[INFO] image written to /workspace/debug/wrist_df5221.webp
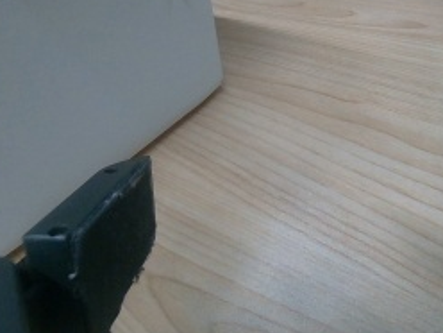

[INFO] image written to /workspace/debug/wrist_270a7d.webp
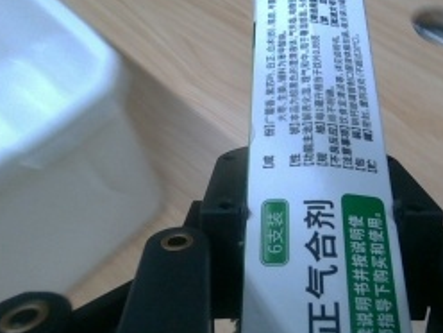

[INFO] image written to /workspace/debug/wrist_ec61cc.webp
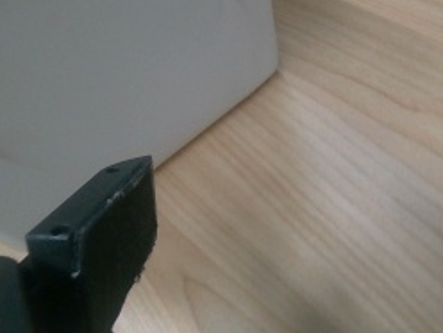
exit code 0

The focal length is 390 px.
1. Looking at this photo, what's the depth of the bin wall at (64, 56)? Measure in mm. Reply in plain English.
The bin wall at (64, 56) sits about 126 mm away.
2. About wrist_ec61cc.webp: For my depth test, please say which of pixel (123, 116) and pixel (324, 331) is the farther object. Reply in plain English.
It's pixel (123, 116).
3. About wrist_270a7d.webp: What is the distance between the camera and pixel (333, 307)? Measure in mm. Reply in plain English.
It's about 63 mm away.
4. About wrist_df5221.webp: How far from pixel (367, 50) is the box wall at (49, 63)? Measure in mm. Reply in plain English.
Somewhere around 173 mm.
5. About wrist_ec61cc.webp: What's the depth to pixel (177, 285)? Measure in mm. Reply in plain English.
Around 159 mm.
